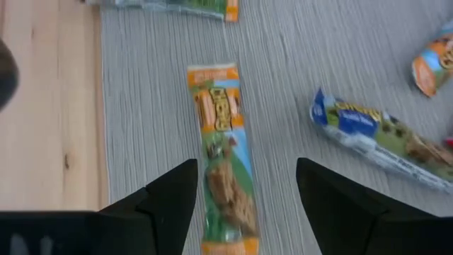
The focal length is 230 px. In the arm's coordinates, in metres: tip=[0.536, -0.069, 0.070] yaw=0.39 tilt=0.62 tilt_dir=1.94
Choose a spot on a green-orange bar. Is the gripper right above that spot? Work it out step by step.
Green-orange bar: pixel (224, 163)
Spot straight below the gripper: (242, 176)
Error right in the image ≈ -0.013 m
Error up in the image ≈ 0.008 m
Image right, in the arm's axes = (cos(yaw), sin(yaw)) = (cos(0.39), sin(0.39)) = (0.925, 0.380)
Image up, in the arm's axes = (-sin(yaw), cos(yaw)) = (-0.380, 0.925)
Move = error right × image right + error up × image up = -0.013 × (0.925, 0.380) + 0.008 × (-0.380, 0.925) = (-0.015, 0.002) m
Goal = tip + move = (0.536, -0.069) + (-0.015, 0.002) = (0.521, -0.067) m
Distance to move = √((-0.015)² + 0.002²) = 0.015 m
Lined up (within 0.02 m)? 0.015 < 0.02, so yes
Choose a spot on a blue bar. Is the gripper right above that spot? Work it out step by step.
Blue bar: pixel (375, 134)
Spot straight below the gripper: (242, 176)
Error right in the image ≈ 0.087 m
Error up in the image ≈ 0.026 m
Image right, in the arm's axes = (cos(yaw), sin(yaw)) = (cos(0.39), sin(0.39)) = (0.925, 0.380)
Image up, in the arm's axes = (-sin(yaw), cos(yaw)) = (-0.380, 0.925)
Move = error right × image right + error up × image up = 0.087 × (0.925, 0.380) + 0.026 × (-0.380, 0.925) = (0.071, 0.057) m
Goal = tip + move = (0.536, -0.069) + (0.071, 0.057) = (0.607, -0.012) m
Distance to move = √(0.071² + 0.057²) = 0.091 m
Lined up (within 0.02 m)? 0.091 ≥ 0.02, so no
